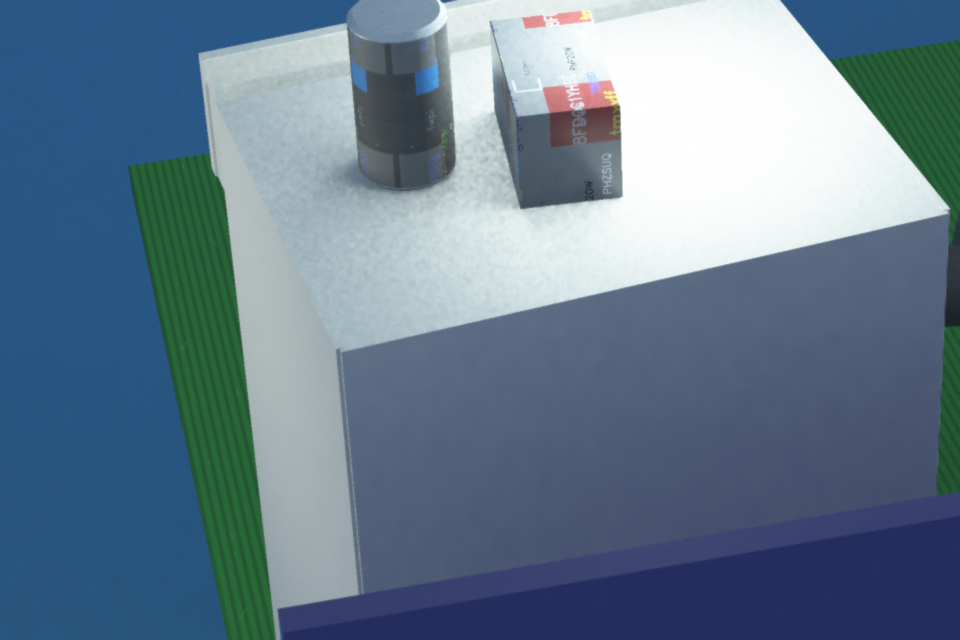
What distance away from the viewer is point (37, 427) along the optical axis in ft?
12.792

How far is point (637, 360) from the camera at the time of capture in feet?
6.689

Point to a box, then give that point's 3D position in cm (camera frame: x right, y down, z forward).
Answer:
(556,109), at (5.0, -13.7, 204.2)

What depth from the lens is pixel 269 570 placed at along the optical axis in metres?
2.452

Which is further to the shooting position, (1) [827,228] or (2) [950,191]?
(2) [950,191]

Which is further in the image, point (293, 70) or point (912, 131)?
point (912, 131)

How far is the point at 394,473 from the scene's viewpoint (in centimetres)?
202.8

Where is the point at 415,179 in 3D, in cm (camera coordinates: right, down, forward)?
(-4.3, -9.4, 209.4)

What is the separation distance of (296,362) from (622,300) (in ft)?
0.798

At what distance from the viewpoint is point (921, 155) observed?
310.8 cm

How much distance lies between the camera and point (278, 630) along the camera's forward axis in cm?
247.7

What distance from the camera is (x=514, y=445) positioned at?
204.6cm

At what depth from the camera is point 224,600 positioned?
261.5 centimetres

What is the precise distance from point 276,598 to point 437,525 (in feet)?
1.361

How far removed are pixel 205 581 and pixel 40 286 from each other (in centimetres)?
66.3

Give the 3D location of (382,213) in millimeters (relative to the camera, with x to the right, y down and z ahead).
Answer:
(-65, -71, 2083)

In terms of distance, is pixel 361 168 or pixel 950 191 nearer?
pixel 361 168

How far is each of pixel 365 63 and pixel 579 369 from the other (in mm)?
244
